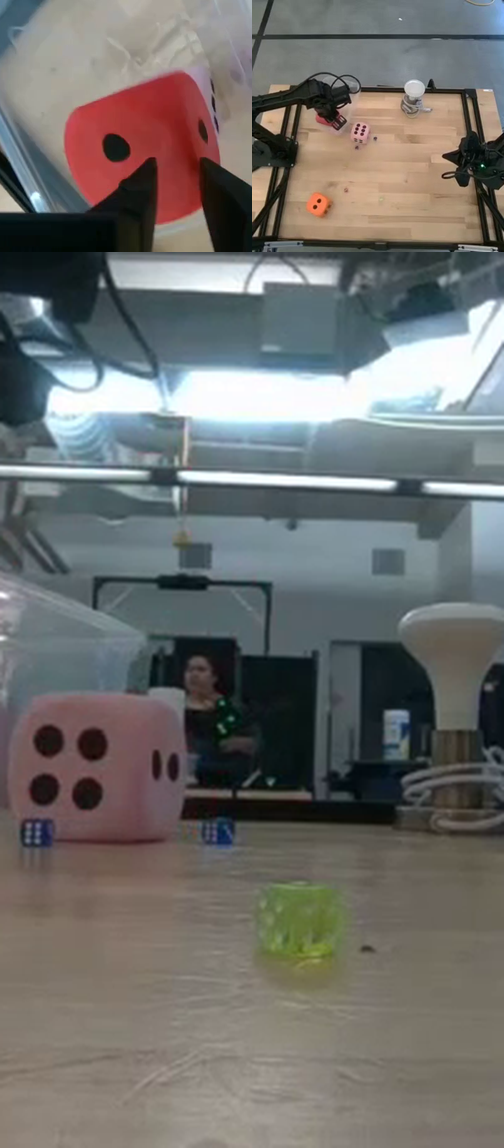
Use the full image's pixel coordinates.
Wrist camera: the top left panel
For the fingers to line up with the red die near column 131, row 140, the hand should shift 2.1 cm left.
In the eye-in-hand camera, the up/down gap between the gripper's aim and the red die near column 131, row 140 is 1.1 cm up.
The forward distance from the fingertips along the tool axis to the red die near column 131, row 140 is 0.9 cm.
